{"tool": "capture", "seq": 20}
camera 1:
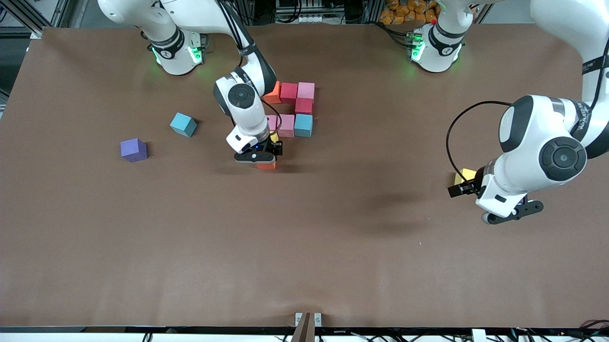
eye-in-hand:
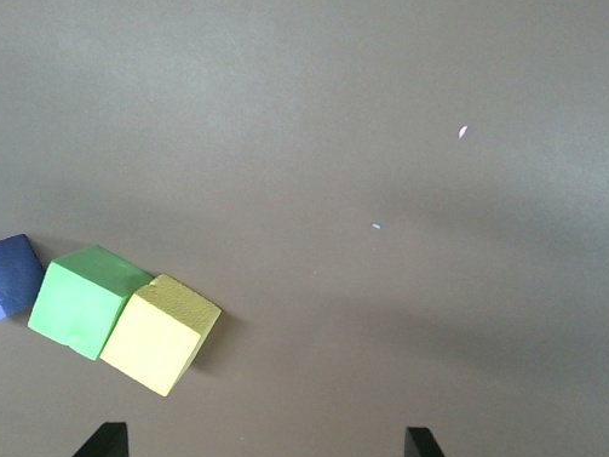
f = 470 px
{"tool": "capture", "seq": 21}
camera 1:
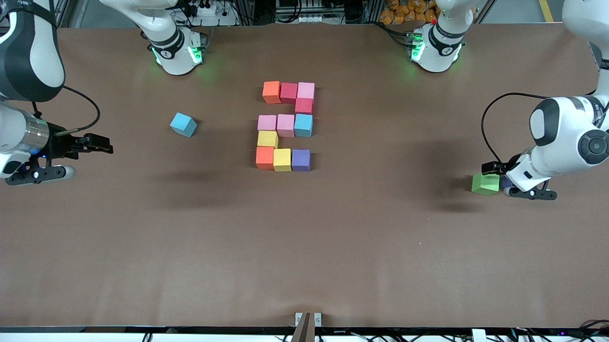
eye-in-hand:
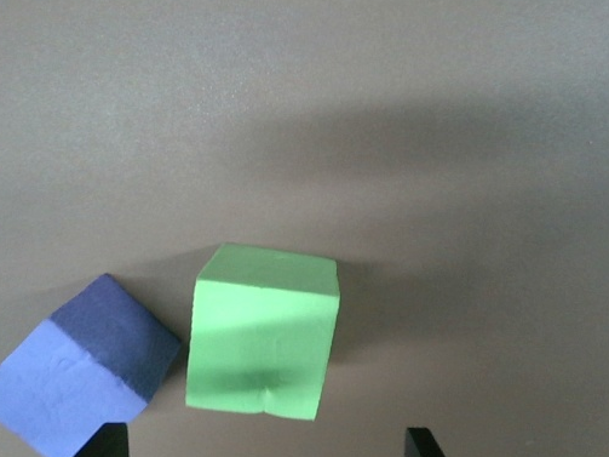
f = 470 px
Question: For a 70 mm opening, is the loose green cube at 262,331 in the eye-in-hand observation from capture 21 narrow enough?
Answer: Yes

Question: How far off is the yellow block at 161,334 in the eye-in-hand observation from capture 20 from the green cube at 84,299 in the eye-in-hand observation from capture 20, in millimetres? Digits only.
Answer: 63

